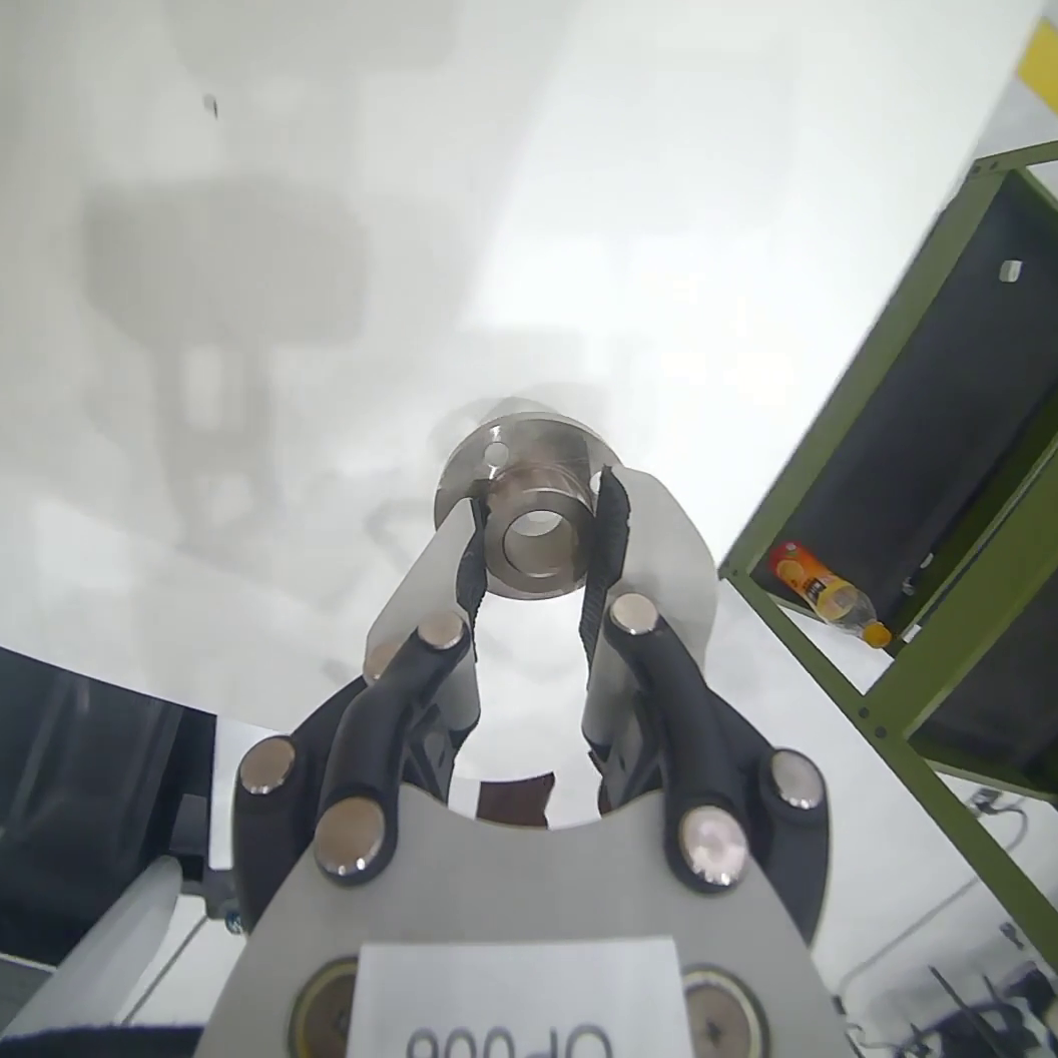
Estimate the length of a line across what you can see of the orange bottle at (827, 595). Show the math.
Actual size ≈ 20.4 cm
Opposite edges: (770, 550), (888, 642)
Size in pixels = √((888 − 770)² + (642 − 550)²) = 150 px
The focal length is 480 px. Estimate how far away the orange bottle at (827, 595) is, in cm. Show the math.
Distance = focal length × actual size / size in pixels = 480 × 20.4 / 150 = 65.3 cm
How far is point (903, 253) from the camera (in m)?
0.14
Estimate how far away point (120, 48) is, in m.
0.10
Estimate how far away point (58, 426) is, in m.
0.14
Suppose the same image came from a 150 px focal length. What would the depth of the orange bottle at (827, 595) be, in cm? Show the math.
Distance = focal length × actual size / size in pixels = 150 × 20.4 / 150 = 20.4 cm
